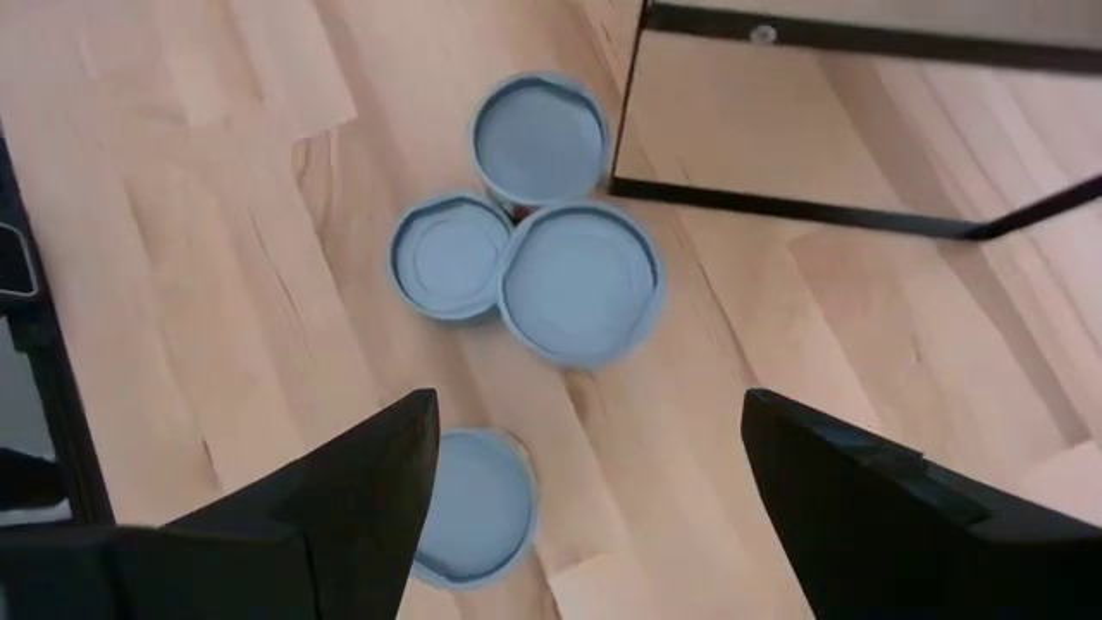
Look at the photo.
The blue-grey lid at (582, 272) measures 6.3 centimetres across.
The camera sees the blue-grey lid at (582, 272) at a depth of 22.2 centimetres.
